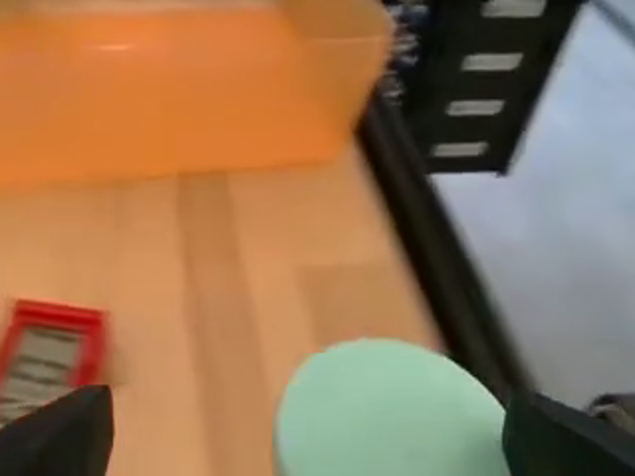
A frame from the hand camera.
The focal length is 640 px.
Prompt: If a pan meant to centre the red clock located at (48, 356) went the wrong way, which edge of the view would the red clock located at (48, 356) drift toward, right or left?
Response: left

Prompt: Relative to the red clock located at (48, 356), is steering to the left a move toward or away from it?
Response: toward

